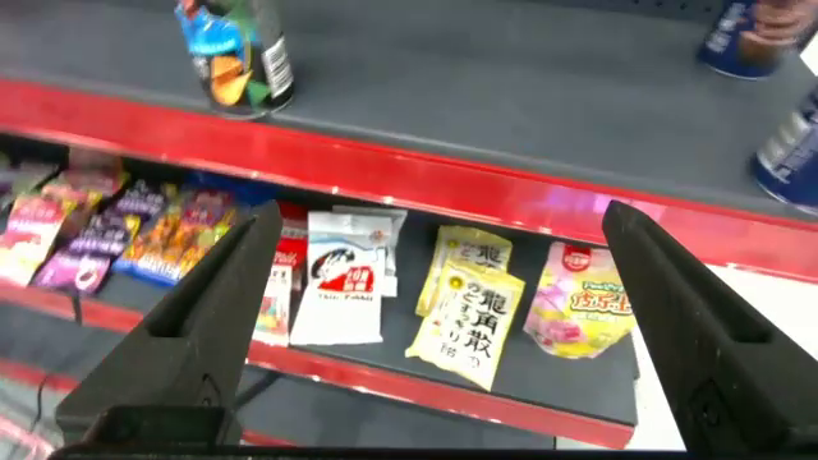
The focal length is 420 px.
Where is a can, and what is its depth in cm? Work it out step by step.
Location: (231, 27)
Endpoints: (193, 66), (284, 39)
Span in pixels = sqrt((284 - 193)^2 + (66 - 39)^2) = 95 px
Physical span: about 5.9 cm
Distance = focal length * physical span / span in pixels = 420 * 5.9 / 95 = 26.1 cm
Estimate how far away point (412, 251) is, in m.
0.751
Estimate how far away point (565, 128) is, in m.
0.311
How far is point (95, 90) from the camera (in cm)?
31.7
